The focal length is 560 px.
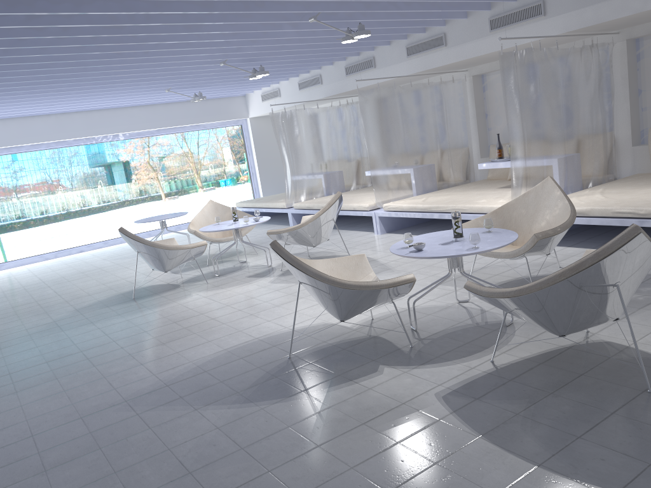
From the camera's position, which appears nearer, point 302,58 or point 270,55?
point 270,55

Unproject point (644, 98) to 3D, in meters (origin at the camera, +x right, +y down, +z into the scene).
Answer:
(3.62, -1.65, 6.40)

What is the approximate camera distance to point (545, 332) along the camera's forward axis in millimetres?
3333

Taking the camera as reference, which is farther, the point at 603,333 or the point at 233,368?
the point at 233,368

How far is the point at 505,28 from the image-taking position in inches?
247

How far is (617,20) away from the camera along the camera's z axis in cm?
540

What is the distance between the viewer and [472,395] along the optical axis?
2.72 m

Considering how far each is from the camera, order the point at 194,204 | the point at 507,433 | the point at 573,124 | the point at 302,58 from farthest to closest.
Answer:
the point at 194,204
the point at 302,58
the point at 573,124
the point at 507,433

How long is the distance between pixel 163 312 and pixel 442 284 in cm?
251

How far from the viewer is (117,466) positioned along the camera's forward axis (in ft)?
8.46

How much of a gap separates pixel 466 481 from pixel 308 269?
59.8 inches

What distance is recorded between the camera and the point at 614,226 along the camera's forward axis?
5758 millimetres

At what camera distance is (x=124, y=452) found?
106 inches

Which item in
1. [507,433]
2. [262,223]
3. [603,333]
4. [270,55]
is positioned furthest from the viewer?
[262,223]

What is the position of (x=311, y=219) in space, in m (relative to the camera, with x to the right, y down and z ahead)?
(-0.15, -0.25, 5.79)

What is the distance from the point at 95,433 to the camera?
2936 mm

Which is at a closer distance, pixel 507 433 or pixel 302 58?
pixel 507 433

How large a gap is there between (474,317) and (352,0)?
2952mm

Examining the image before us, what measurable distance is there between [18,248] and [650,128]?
10.9 metres

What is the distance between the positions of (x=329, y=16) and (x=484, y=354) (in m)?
3.87

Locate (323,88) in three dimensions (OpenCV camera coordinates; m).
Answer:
(-0.03, -2.58, 9.34)

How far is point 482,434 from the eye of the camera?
93.4 inches

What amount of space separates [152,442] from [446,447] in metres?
1.41
